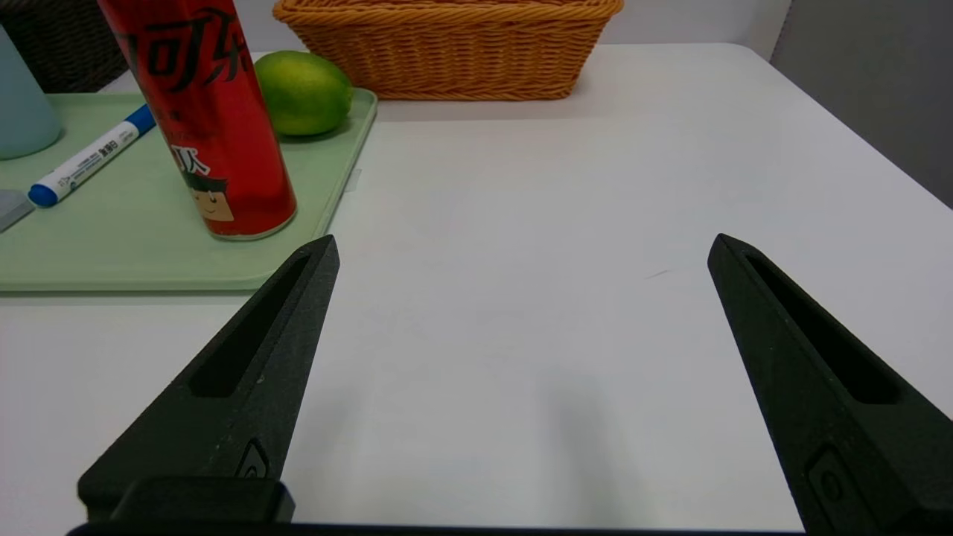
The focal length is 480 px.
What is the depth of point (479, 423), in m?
0.205
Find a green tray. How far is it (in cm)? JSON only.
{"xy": [120, 239], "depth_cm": 30.7}
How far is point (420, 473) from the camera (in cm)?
19.0
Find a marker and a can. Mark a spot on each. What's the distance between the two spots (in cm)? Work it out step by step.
Marker: pixel (64, 179), depth ≈ 34.0 cm
Can: pixel (180, 38), depth ≈ 22.0 cm
Difference across the image ≈ 16.3 cm
Depth difference = 34.0 - 22.0 = 12.0 cm
Total distance = sqrt(difference across the image^2 + depth difference^2) = sqrt(16.3^2 + 12.0^2) = 20.2 cm
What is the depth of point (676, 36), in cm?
56.3
